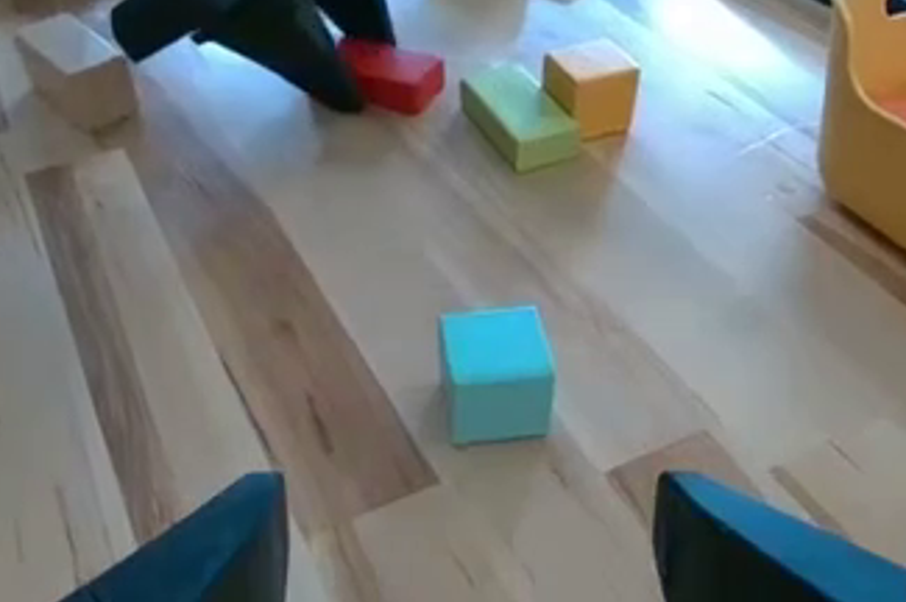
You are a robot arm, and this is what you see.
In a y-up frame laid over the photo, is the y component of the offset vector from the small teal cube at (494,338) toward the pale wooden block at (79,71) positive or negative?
Positive

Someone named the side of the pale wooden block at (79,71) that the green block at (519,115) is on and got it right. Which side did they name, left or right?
Right

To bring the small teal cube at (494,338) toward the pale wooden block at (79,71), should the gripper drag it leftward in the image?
Yes

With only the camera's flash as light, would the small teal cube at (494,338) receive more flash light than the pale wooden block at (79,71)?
Yes

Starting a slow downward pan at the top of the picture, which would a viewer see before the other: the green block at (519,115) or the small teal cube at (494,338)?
The green block

